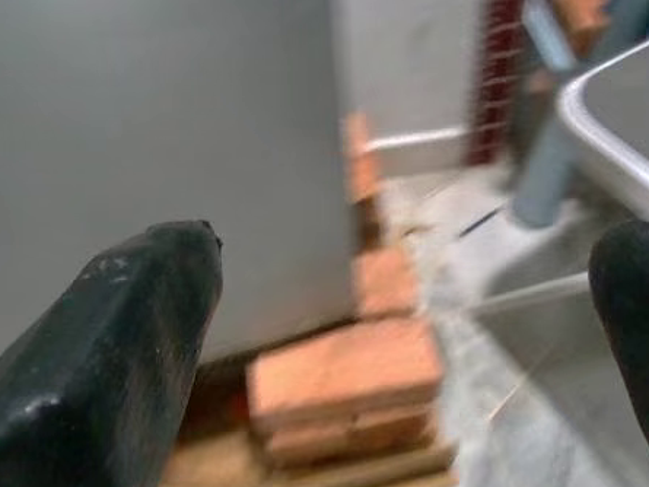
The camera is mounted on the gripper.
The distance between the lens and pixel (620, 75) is 23 in.
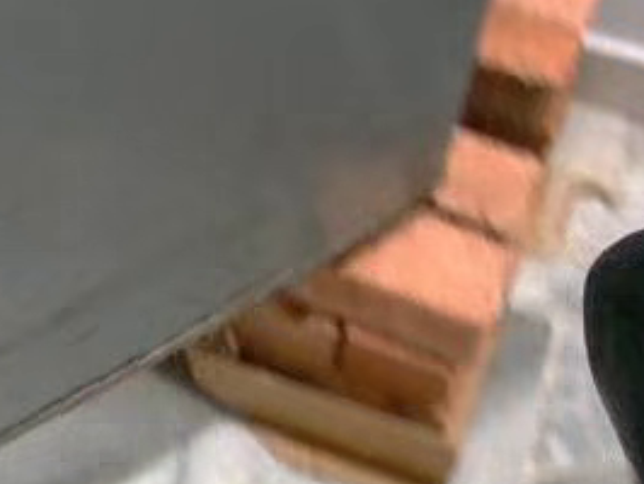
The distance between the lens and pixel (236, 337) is 32 in.
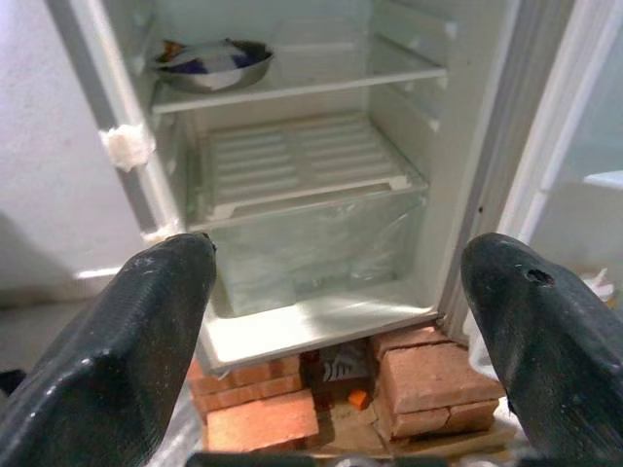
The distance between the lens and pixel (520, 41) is 15 in.
